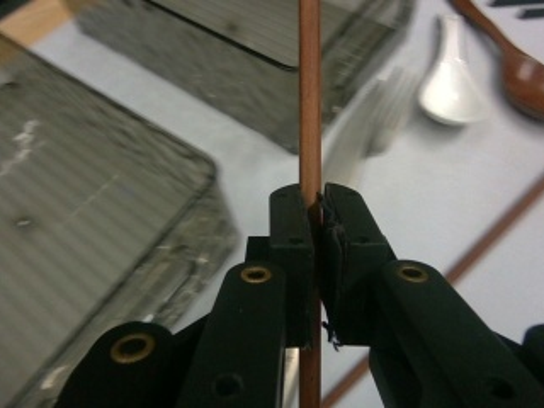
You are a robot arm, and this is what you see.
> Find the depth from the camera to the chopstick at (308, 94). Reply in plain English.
The scene depth at the chopstick at (308, 94) is 0.103m.
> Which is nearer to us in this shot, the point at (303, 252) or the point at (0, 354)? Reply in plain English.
The nearer to the camera, of the point at (303, 252) and the point at (0, 354), is the point at (303, 252).
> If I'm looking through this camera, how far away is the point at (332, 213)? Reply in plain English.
The image puts the point at (332, 213) at a depth of 0.093m.
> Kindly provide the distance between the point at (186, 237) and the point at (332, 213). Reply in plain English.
The straight-line distance between the point at (186, 237) and the point at (332, 213) is 0.089m.
